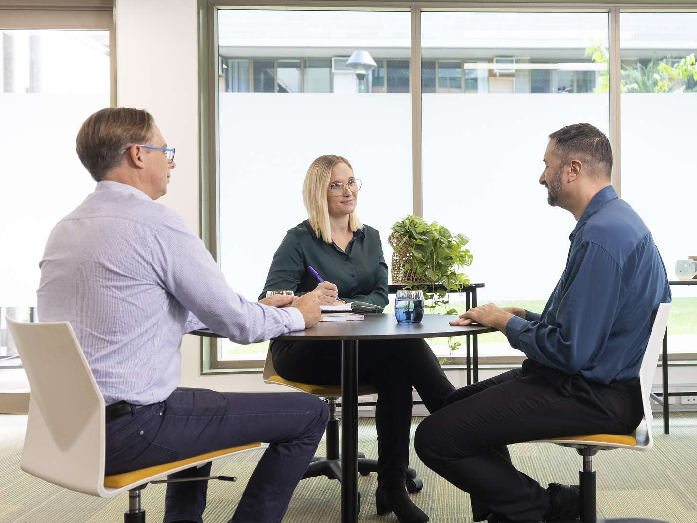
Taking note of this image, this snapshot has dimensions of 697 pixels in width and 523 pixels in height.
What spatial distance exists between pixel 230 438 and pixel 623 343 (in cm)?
107

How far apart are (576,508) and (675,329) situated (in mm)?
2801

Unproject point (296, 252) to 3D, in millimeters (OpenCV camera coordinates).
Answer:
(-208, -36, 2848)

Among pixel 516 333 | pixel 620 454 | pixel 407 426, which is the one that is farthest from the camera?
pixel 620 454

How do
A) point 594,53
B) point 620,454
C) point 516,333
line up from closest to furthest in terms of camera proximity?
point 516,333 < point 620,454 < point 594,53

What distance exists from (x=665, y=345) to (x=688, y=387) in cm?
70

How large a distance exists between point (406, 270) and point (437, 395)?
33.1 inches

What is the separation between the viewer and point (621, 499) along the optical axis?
2724 mm

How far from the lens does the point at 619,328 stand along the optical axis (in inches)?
75.2

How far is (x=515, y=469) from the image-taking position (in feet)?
6.56

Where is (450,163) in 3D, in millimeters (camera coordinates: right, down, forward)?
(641, -616, 4453)

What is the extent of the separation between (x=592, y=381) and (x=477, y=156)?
2733 millimetres

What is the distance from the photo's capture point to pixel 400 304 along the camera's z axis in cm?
218

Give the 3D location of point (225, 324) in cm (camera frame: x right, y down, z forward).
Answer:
(-31, 16, 183)

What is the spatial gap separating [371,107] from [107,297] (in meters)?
3.05

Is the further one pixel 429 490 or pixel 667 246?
pixel 667 246

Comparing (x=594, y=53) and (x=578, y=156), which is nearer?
(x=578, y=156)

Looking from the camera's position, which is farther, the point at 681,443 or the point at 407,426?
the point at 681,443

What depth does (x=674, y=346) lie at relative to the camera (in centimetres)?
445

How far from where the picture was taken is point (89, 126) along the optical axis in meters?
1.83

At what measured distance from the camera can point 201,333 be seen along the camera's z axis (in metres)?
2.08

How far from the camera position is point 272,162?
4.45 m

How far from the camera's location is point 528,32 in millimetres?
4397
